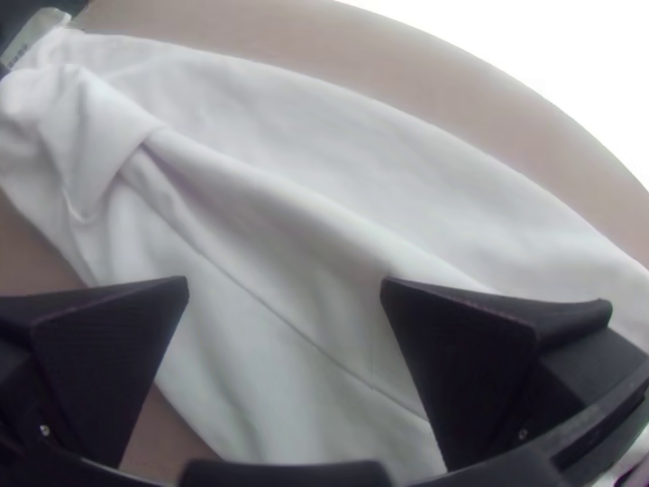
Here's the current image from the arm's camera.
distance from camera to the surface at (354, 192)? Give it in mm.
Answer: 141 mm.
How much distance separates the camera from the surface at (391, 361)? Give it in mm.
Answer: 118 mm.
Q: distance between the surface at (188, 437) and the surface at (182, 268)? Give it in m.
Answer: 0.109 m.
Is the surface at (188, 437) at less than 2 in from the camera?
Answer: Nope.
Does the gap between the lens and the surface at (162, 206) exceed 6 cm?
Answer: Yep.
